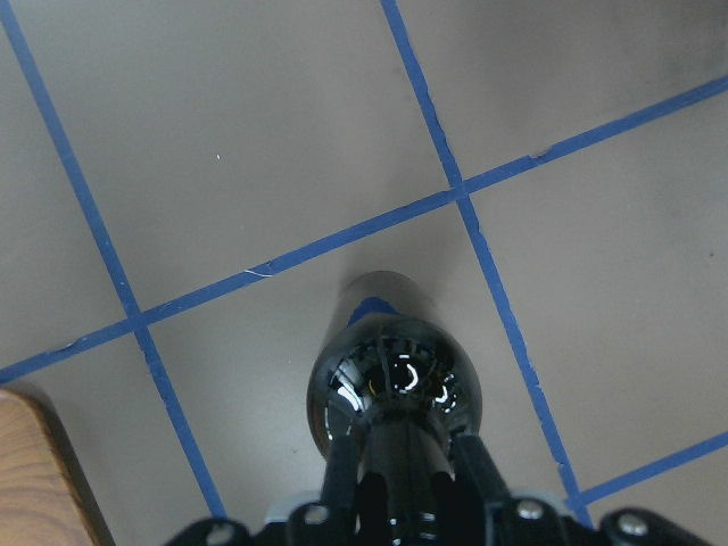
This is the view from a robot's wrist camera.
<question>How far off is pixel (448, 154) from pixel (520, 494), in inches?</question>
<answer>11.0in</answer>
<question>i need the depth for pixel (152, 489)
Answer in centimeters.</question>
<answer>37.1cm</answer>
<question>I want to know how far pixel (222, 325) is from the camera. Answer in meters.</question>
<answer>0.367m</answer>
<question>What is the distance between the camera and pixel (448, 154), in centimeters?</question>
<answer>36.5cm</answer>
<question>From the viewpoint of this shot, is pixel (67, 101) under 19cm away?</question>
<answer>No</answer>
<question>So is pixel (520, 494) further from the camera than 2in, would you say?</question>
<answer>Yes</answer>
